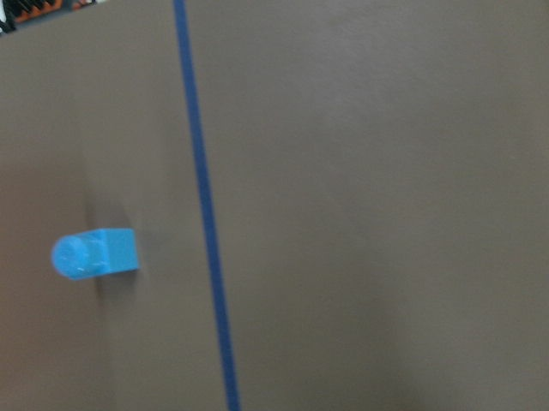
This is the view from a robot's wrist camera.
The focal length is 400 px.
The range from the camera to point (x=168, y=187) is 30.7 centimetres.
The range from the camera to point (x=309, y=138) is 28.5 centimetres.
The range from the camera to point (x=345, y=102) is 28.1 centimetres.
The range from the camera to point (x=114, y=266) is 27.7 centimetres.
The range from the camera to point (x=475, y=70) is 26.4 centimetres.
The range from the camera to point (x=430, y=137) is 26.7 centimetres.
